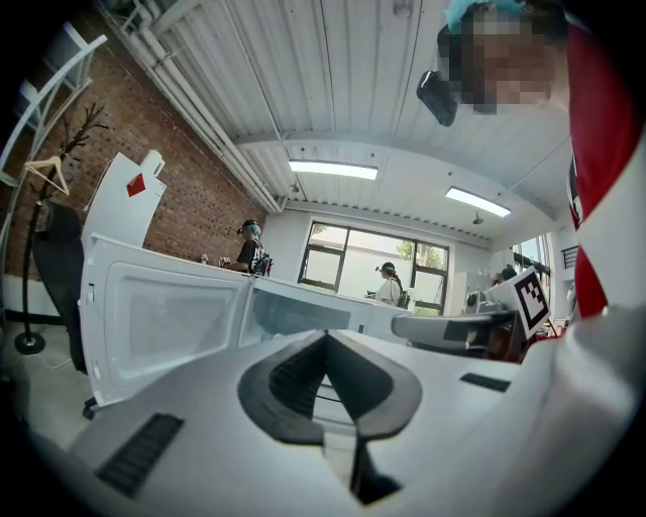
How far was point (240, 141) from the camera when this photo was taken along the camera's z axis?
1.64 metres

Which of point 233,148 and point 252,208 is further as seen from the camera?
point 252,208

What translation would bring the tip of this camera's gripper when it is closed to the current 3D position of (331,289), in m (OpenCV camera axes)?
(0.116, 0.660, 3.010)

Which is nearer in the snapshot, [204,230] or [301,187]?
[204,230]

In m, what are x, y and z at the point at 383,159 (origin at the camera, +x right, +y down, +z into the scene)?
(0.755, -1.266, 1.743)

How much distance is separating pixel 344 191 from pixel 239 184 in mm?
1839

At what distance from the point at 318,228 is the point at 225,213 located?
190.8cm

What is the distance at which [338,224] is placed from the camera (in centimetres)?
334.9

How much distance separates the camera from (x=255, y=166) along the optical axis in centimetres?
230.0

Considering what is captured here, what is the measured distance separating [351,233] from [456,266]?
247.8 centimetres

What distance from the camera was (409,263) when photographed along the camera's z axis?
3061mm

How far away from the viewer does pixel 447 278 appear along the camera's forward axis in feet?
9.43

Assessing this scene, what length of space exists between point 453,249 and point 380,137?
9.549 ft

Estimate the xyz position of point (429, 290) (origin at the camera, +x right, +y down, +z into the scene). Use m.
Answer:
(2.263, 0.770, 2.909)

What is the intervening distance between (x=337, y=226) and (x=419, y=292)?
7.539 feet

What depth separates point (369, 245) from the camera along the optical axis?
321.6 cm

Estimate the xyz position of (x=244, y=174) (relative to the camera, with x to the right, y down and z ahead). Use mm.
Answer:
(-1223, -1227, 1991)

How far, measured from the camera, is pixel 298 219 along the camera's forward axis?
3227mm

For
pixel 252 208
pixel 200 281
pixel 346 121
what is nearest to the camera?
pixel 200 281

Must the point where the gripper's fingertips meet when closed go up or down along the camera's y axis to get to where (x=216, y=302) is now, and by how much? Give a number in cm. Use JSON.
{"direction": "down", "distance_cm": 4.2}

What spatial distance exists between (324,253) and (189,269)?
3.08 m

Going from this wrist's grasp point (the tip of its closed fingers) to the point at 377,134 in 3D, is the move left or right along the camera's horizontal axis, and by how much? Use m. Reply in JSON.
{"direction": "right", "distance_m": 0.570}

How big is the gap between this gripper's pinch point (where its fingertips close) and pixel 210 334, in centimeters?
29.5

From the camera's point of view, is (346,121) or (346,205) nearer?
(346,121)

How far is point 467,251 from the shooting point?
275.1 cm

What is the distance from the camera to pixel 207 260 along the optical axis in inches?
73.87

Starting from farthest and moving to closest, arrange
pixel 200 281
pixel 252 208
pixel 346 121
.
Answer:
pixel 252 208 > pixel 346 121 > pixel 200 281
